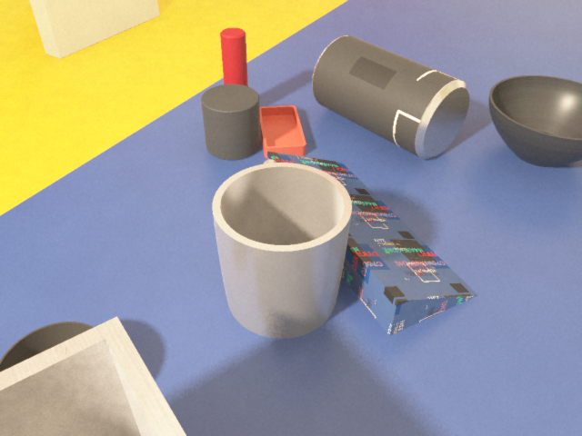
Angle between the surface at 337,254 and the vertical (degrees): 2
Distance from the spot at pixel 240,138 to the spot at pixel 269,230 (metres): 0.115
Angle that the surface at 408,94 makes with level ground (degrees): 45
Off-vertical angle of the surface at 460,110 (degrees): 0
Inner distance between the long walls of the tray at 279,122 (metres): 0.030
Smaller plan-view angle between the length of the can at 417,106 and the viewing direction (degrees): 43
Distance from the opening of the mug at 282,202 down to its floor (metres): 0.063
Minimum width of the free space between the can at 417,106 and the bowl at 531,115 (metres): 0.016
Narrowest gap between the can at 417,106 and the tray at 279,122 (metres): 0.019
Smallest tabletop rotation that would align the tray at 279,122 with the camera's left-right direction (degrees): 83
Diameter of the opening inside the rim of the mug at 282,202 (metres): 0.064
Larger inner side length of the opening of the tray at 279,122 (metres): 0.063
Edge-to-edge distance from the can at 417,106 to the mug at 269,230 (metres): 0.123
